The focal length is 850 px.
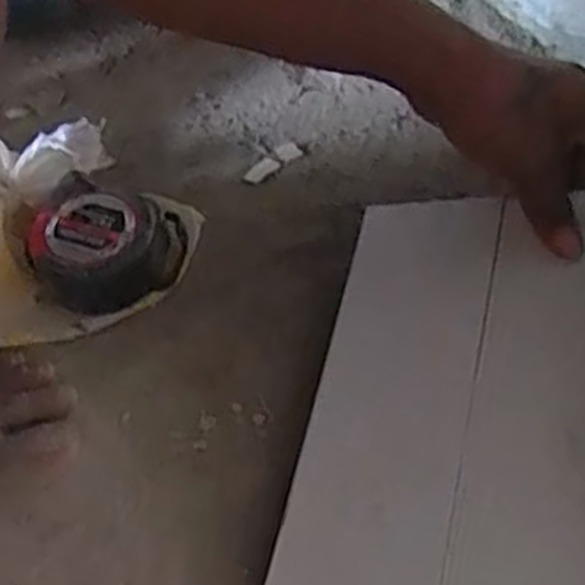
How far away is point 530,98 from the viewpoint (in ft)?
1.297

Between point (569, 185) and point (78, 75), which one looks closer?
point (569, 185)

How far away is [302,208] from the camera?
0.567 m

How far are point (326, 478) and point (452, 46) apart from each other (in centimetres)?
21.8

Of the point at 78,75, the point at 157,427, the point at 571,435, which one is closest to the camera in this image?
the point at 571,435

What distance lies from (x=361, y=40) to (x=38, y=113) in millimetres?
327

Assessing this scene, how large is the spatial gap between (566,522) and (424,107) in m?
0.200

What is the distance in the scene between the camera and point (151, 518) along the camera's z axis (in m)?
0.448

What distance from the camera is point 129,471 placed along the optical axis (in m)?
0.462

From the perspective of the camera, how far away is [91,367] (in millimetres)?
491

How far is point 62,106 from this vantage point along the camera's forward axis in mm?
635

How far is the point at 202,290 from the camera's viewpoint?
0.526 m

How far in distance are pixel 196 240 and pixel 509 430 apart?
0.783 ft

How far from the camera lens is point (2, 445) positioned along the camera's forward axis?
458 millimetres

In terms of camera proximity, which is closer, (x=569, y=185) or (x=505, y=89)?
(x=505, y=89)

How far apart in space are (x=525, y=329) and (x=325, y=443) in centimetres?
11.7

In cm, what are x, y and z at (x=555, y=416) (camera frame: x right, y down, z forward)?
(11.8, 5.6, 38.3)

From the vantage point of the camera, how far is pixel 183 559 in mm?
435

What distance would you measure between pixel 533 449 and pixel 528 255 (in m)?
0.100

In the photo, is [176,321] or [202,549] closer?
[202,549]

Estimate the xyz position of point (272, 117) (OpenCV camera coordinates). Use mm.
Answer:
(-15, -129, 623)

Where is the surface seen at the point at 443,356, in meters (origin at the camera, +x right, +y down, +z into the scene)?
(0.078, 0.033, 0.436)

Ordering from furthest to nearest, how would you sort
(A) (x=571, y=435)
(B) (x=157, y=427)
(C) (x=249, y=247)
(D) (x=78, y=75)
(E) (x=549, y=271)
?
(D) (x=78, y=75) → (C) (x=249, y=247) → (B) (x=157, y=427) → (E) (x=549, y=271) → (A) (x=571, y=435)
